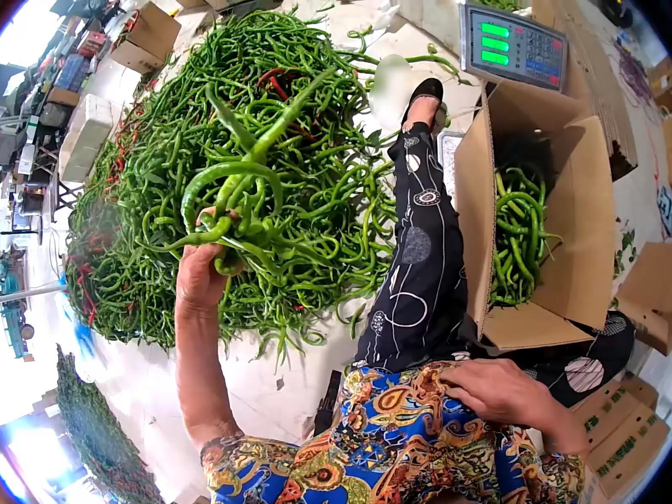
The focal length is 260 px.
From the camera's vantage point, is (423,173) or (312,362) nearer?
(423,173)

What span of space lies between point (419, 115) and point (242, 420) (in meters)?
1.23

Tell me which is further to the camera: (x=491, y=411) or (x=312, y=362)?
(x=312, y=362)

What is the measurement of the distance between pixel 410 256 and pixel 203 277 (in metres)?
0.27

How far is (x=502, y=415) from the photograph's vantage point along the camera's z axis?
0.20m

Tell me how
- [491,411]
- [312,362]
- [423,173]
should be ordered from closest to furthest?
[491,411] < [423,173] < [312,362]

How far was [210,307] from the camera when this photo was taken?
1.017ft

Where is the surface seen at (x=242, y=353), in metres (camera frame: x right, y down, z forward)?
(-0.330, 0.359, 0.817)

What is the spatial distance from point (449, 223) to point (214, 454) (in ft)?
1.40

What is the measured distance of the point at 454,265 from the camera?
1.147 ft

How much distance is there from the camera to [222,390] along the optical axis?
0.32 meters

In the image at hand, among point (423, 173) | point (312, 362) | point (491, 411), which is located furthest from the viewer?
point (312, 362)

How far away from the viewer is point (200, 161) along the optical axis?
60.3cm

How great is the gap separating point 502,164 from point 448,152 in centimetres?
17.5

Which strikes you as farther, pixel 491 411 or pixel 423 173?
pixel 423 173

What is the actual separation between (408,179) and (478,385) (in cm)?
31.7

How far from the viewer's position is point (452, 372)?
0.28 m

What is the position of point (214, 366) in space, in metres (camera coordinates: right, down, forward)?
(-0.174, 0.165, 0.315)

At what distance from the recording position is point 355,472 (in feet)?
0.64

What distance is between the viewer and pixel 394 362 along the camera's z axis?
382 mm

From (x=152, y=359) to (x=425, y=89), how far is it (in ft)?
4.91

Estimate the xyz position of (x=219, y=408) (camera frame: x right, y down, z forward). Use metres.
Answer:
(-0.169, 0.228, 0.298)

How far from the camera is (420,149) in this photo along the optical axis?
429 millimetres
